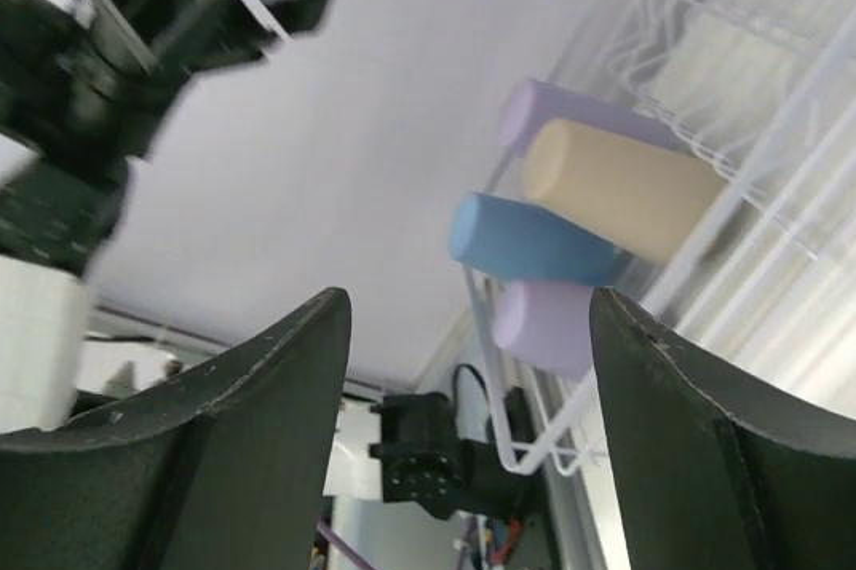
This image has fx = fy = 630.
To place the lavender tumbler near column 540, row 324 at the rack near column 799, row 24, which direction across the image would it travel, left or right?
right

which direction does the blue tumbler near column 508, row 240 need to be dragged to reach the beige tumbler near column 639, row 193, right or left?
right

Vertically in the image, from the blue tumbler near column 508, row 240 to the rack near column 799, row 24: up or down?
up

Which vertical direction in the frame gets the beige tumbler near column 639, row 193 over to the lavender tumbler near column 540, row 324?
down

